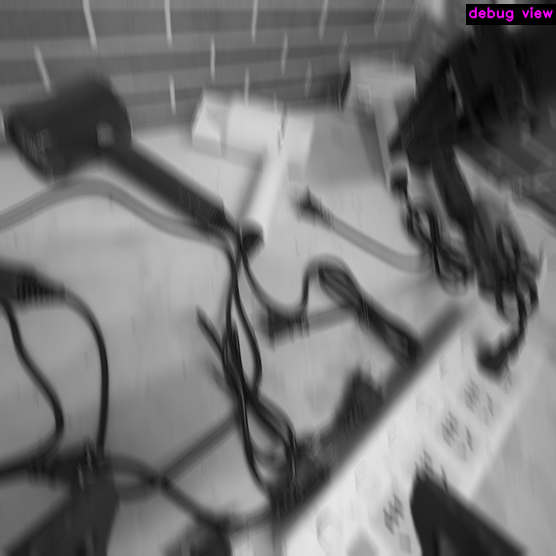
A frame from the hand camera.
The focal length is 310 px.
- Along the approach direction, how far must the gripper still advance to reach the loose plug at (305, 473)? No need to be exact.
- 4 inches
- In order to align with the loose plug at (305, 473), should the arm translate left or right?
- right
